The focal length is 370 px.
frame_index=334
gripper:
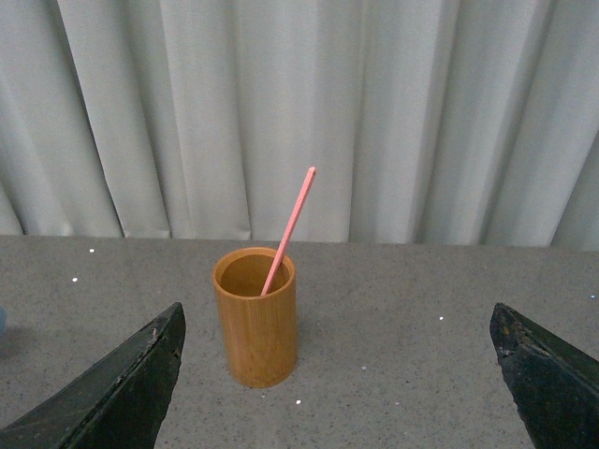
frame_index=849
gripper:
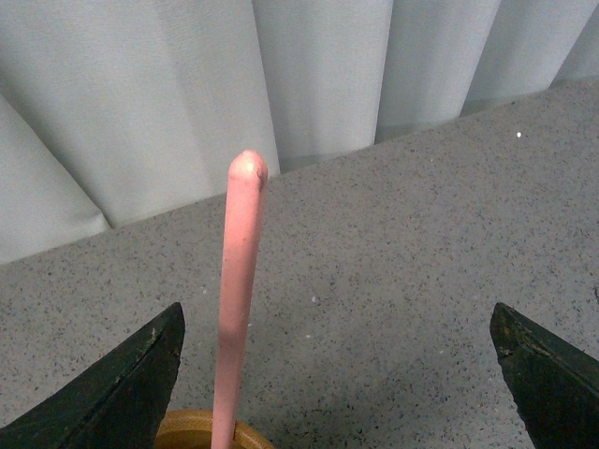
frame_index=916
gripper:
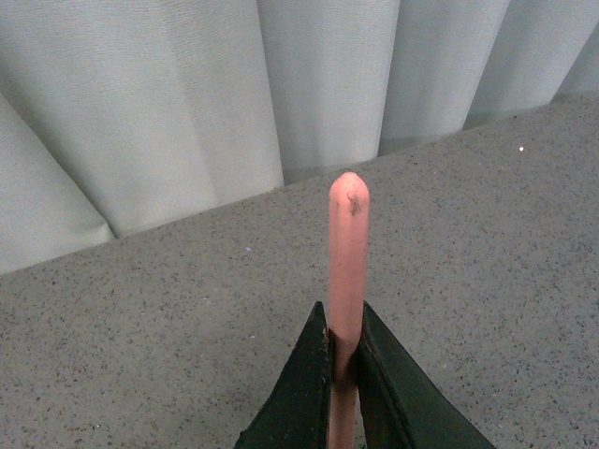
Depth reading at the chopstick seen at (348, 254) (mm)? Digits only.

76

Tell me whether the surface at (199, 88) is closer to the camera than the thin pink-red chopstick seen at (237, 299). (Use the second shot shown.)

no

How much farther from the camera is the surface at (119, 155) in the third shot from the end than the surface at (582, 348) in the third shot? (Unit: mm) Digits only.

294

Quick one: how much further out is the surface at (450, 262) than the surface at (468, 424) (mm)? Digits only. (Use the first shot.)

231

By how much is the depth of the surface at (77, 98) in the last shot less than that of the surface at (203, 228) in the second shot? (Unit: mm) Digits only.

76

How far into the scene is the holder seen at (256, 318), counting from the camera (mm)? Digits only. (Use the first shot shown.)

345

